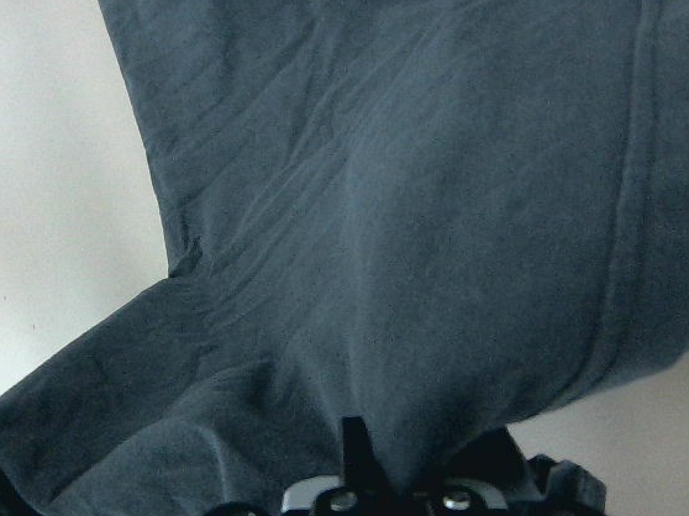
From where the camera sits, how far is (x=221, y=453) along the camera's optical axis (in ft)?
0.659

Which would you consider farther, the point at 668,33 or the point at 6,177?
the point at 6,177

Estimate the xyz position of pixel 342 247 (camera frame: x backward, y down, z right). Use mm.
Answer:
(-253, -5, -1)

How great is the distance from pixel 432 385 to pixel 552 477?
1.60 inches

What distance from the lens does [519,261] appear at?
158 mm

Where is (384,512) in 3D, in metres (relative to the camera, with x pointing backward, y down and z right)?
(-0.115, 0.051, 0.008)

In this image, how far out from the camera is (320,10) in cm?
27.0

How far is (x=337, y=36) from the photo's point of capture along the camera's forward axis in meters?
0.267

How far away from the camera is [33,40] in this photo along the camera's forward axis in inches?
17.83

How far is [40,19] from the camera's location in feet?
1.462

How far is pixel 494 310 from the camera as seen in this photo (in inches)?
6.05

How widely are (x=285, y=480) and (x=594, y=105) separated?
151 mm

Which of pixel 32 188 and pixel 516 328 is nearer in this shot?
pixel 516 328

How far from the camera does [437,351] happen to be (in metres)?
0.154

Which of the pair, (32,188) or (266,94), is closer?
(266,94)

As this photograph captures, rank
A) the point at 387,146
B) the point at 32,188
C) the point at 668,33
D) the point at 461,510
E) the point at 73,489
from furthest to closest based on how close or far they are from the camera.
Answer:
the point at 32,188, the point at 73,489, the point at 387,146, the point at 668,33, the point at 461,510

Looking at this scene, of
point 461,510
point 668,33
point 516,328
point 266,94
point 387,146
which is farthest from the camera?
point 266,94

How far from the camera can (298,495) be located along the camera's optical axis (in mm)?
123

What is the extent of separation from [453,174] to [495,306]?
0.045m

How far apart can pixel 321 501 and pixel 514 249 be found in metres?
0.085

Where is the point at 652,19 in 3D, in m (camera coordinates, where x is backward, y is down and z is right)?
(-0.173, -0.073, 0.094)

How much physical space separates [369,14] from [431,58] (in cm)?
5.8
